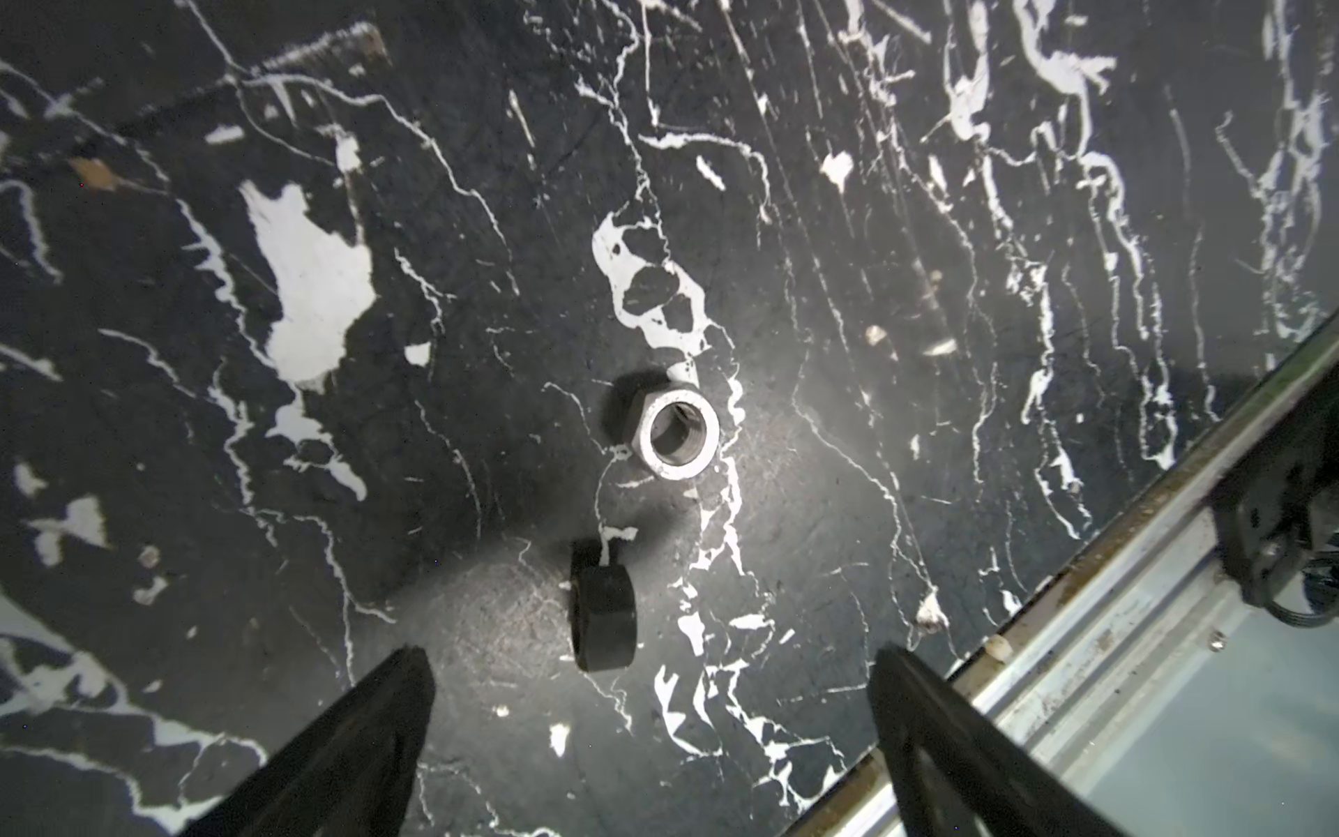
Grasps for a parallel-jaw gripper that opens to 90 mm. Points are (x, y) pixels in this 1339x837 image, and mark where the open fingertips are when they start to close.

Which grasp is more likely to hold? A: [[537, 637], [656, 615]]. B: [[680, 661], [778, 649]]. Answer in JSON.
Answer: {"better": "A", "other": "misses"}

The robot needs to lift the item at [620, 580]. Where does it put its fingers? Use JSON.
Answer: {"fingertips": [[534, 614], [659, 593]]}

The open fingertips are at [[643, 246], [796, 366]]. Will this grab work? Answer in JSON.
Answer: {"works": false, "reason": "misses"}

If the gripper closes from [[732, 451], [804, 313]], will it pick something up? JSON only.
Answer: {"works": false, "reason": "misses"}

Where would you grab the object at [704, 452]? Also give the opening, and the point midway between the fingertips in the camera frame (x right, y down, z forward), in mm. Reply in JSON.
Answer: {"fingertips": [[631, 504], [699, 349]], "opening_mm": 45, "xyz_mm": [3, 5, 133]}

